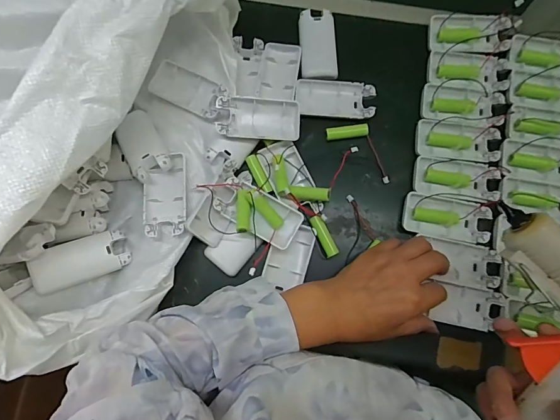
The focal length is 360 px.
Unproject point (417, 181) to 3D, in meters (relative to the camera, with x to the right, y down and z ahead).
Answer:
(0.156, -0.032, 0.417)

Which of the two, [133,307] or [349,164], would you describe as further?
[349,164]

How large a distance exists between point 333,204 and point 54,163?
0.920 feet

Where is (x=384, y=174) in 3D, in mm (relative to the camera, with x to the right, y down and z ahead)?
(122, -41, 427)

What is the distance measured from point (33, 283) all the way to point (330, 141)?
1.156ft

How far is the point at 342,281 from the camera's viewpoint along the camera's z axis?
0.361m

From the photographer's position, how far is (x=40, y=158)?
290 millimetres

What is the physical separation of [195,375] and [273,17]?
0.423m

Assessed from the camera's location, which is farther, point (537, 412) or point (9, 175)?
point (537, 412)

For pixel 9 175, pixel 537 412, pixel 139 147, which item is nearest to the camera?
pixel 9 175

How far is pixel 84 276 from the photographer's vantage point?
378 millimetres

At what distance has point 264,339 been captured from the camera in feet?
1.077

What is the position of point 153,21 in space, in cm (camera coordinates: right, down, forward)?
(-11.3, -16.8, 32.2)

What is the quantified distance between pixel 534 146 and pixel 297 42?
314mm

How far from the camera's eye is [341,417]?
0.264 meters

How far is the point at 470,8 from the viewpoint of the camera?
0.549 metres

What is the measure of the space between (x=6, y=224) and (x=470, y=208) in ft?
1.490

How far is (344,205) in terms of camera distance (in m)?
0.424

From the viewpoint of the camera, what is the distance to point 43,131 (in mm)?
294

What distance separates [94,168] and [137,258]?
10.6 cm

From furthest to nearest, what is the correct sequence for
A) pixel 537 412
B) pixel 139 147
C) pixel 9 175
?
1. pixel 139 147
2. pixel 537 412
3. pixel 9 175

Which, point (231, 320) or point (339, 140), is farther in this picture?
point (339, 140)

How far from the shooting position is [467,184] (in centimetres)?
41.2
